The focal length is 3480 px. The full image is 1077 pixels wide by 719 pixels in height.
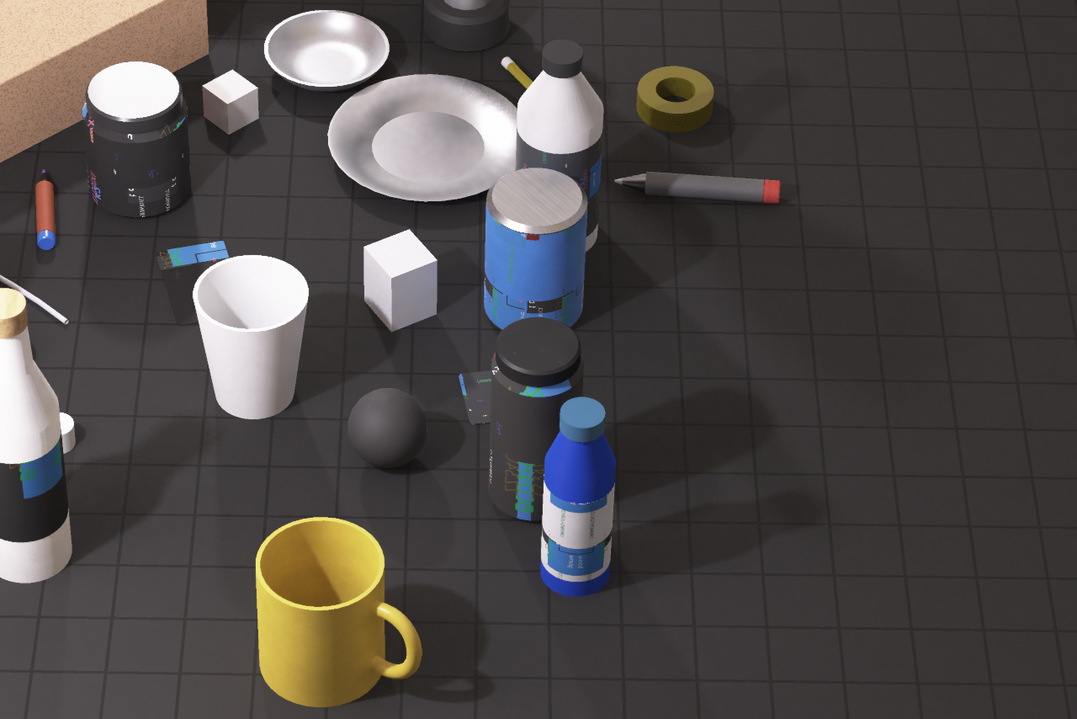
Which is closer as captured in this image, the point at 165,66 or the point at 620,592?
the point at 620,592

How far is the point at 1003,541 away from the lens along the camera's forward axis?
244.5 cm

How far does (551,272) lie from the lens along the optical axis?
254.0 centimetres

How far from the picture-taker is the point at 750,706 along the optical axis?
7.631 feet

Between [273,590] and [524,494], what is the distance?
0.658ft

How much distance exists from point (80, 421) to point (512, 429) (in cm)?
33.6

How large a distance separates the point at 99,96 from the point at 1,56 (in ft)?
0.382

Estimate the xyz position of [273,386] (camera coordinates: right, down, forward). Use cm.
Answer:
(-19.0, 1.9, 249.4)

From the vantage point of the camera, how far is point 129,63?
104.57 inches

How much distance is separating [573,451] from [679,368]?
27.2 centimetres

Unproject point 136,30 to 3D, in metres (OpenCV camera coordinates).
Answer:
(-0.317, -0.260, 2.750)

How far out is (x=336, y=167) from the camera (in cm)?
272.7

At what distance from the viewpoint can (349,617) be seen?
2264 millimetres

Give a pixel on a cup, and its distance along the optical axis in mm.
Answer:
[252,332], 2442 mm

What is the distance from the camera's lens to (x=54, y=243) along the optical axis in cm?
264.1

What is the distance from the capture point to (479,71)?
9.255 ft

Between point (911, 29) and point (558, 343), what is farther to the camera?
point (911, 29)

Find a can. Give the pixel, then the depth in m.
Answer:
[534, 247], 2.521 m
